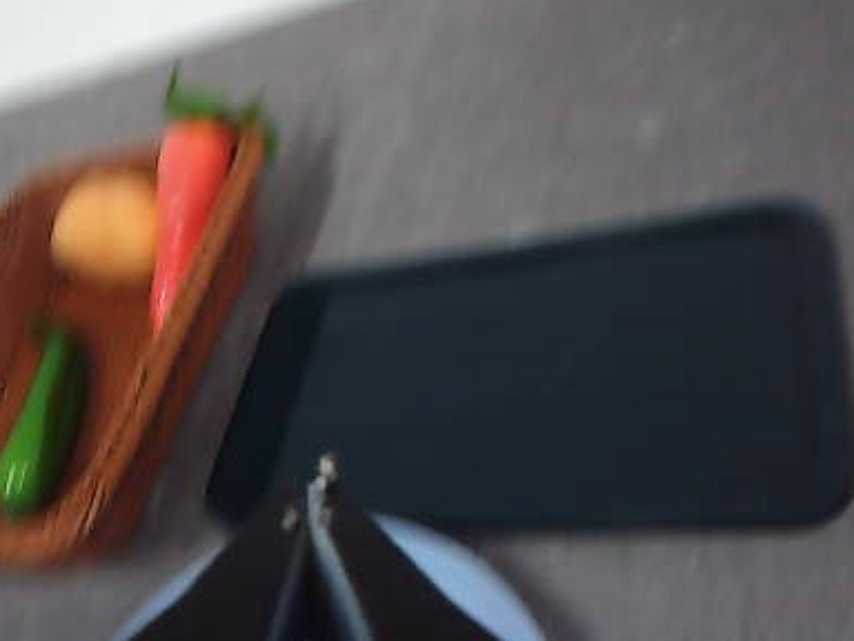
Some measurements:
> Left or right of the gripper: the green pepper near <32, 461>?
left
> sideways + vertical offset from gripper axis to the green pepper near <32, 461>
131 millimetres left / 167 millimetres down
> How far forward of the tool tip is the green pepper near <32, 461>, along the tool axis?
306 millimetres
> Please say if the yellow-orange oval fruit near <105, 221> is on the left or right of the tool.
left
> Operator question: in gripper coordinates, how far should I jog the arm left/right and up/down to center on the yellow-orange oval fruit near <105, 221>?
112 millimetres left / 82 millimetres down
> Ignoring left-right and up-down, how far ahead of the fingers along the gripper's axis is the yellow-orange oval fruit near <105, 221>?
423 millimetres
